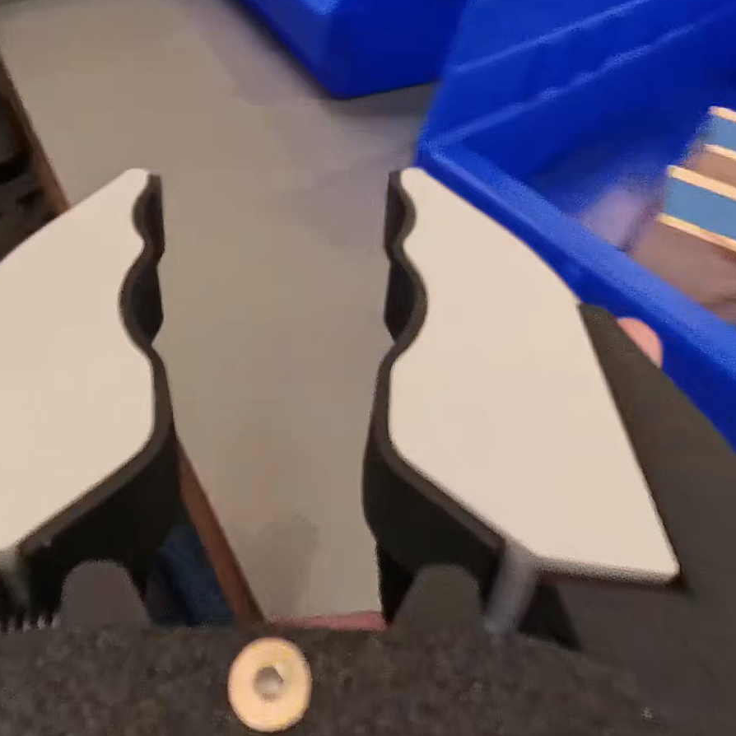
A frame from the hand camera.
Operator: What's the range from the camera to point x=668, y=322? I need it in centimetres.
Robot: 19.2 cm from the camera.
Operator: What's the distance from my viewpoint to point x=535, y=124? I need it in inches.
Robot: Somewhere near 10.5 in.
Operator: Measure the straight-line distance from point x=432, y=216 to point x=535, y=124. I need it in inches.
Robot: My estimate is 7.1 in.
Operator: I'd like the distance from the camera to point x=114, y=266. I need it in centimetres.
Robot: Looks like 9.3 cm.
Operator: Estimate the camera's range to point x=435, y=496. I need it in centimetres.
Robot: Somewhere near 7.3 cm.
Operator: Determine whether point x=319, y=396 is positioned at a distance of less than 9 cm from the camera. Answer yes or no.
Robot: No
